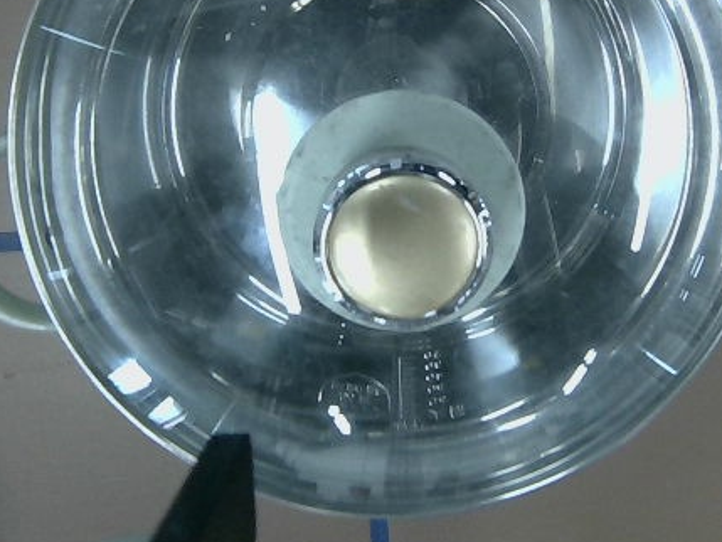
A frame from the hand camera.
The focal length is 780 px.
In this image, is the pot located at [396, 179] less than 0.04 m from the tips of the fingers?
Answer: Nope.
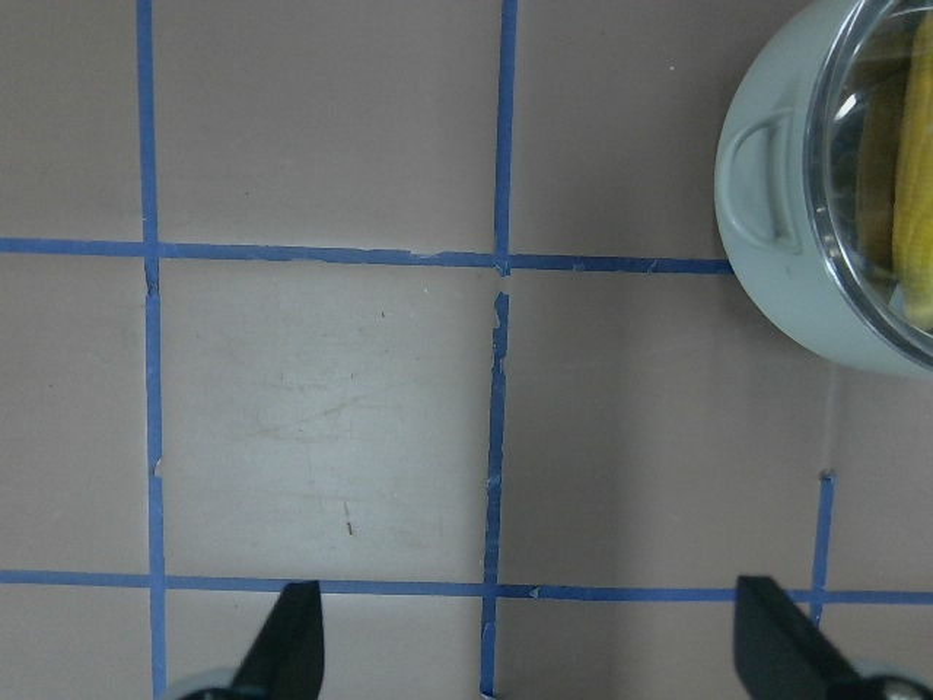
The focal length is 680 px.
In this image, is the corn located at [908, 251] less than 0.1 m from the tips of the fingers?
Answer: Nope.
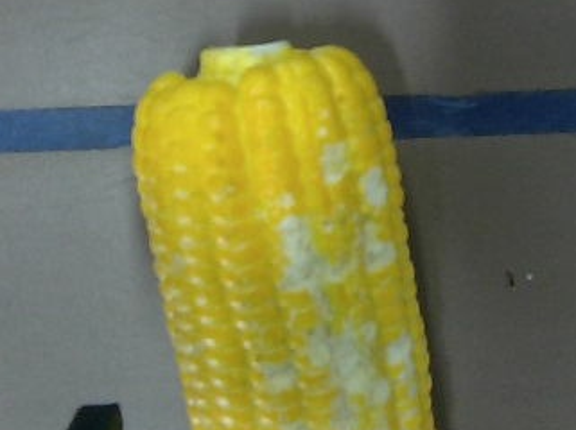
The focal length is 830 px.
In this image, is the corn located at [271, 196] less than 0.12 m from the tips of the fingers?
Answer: Yep.
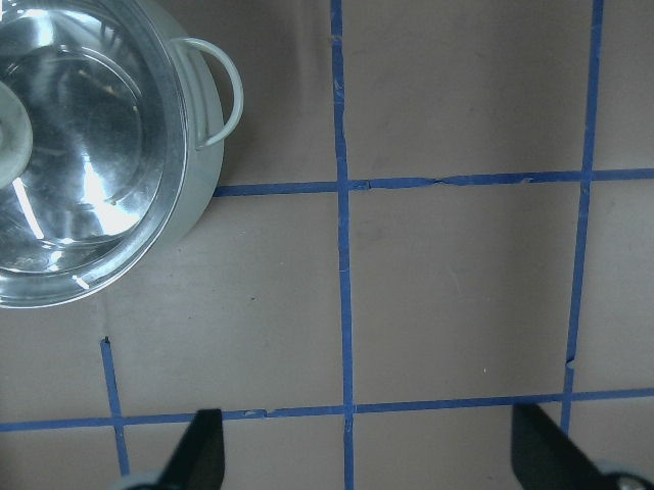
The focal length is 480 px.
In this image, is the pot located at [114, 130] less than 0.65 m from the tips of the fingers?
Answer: Yep.
